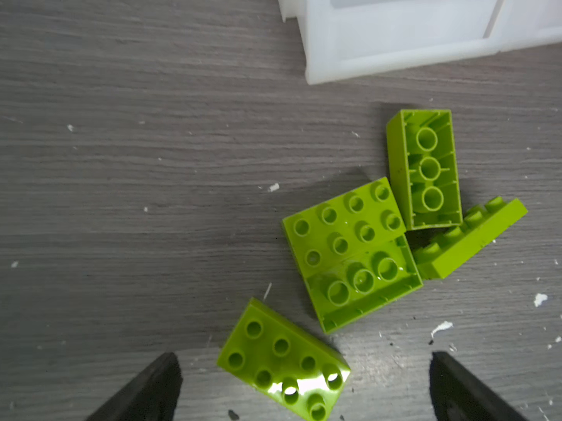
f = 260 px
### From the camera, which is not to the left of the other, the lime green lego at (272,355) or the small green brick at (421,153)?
the small green brick

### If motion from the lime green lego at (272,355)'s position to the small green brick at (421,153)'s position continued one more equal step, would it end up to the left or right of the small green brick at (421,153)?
right

